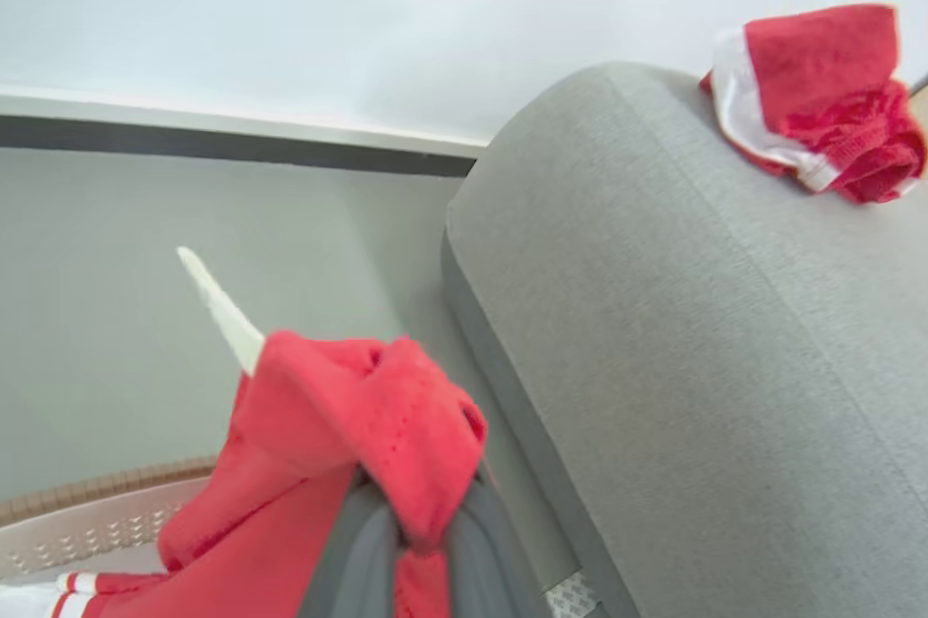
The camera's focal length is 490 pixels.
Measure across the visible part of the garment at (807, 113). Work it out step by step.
Physical size ≈ 14.4 cm
Edges: (724, 134), (906, 90)
Apparent size = √((906 - 724)² + (134 - 90)²) = 187 px
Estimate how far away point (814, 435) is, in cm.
31.3
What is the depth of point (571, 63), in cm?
69.8
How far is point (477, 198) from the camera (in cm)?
50.5
